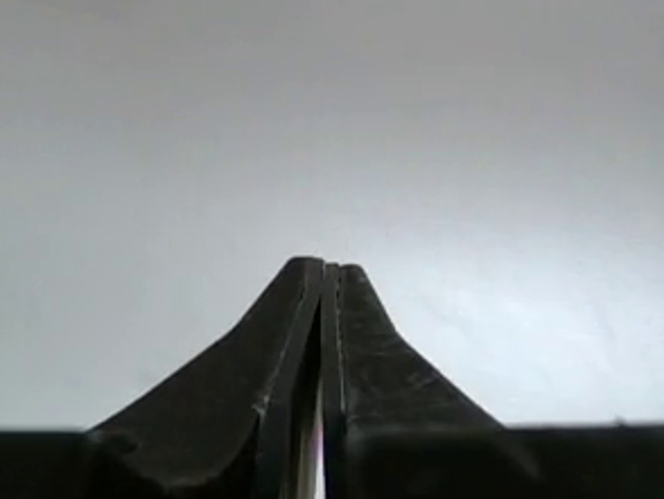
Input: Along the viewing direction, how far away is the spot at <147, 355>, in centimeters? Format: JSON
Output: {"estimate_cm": 37.8}
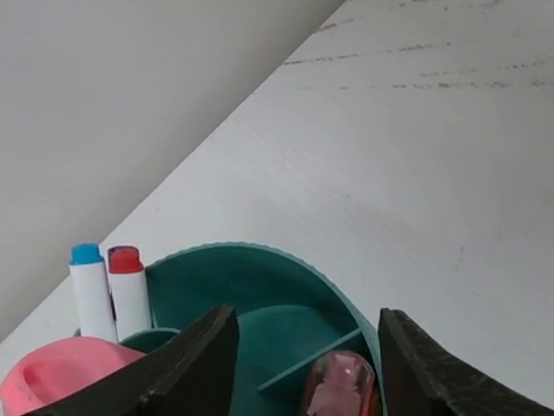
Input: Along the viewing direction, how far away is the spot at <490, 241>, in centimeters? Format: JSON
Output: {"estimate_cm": 26.8}
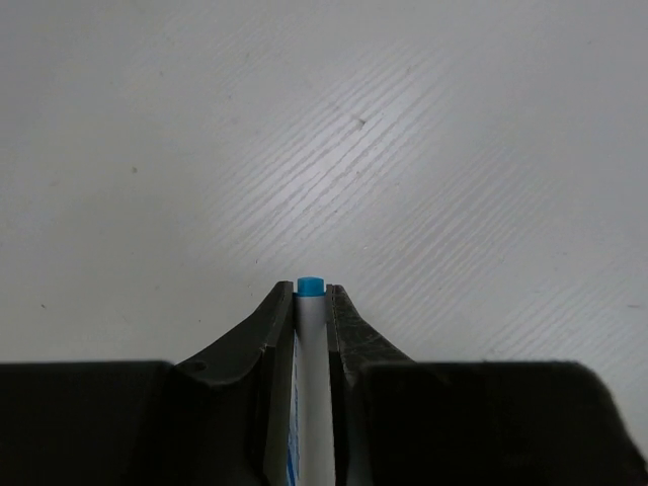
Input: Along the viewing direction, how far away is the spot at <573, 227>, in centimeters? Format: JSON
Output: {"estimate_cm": 18.6}
